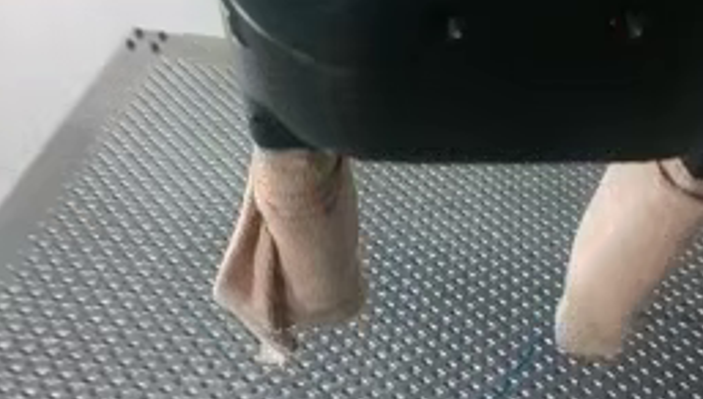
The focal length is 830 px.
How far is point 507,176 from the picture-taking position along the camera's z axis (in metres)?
0.882

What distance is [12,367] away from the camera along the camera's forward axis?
67.1cm

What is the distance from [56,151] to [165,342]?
30.2 centimetres

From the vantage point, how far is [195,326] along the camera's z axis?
708 mm

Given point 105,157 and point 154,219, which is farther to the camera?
point 105,157

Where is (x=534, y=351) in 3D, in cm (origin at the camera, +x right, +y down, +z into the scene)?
(15.4, 12.8, 68.5)

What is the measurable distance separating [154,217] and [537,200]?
0.382 meters

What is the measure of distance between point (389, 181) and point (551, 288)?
21.2cm

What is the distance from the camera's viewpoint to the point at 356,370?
0.672 meters

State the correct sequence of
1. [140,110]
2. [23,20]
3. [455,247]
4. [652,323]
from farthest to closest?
[23,20] > [140,110] > [455,247] > [652,323]

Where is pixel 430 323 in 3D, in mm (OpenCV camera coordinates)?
(69, 108, 713)

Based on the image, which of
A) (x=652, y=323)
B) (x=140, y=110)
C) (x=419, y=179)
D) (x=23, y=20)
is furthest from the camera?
(x=23, y=20)

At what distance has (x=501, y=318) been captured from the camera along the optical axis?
2.360 feet

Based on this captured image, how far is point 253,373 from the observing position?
2.197 ft

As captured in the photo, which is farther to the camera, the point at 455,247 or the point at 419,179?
the point at 419,179

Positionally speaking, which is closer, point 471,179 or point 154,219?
point 154,219

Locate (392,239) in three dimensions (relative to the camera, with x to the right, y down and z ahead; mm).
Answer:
(39, 38, 797)

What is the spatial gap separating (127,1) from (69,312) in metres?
0.987

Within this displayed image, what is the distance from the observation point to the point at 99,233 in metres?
0.796

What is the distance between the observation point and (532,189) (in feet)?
2.833

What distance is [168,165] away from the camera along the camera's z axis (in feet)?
2.894

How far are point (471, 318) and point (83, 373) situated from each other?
32.0 cm

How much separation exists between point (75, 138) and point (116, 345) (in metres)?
0.307
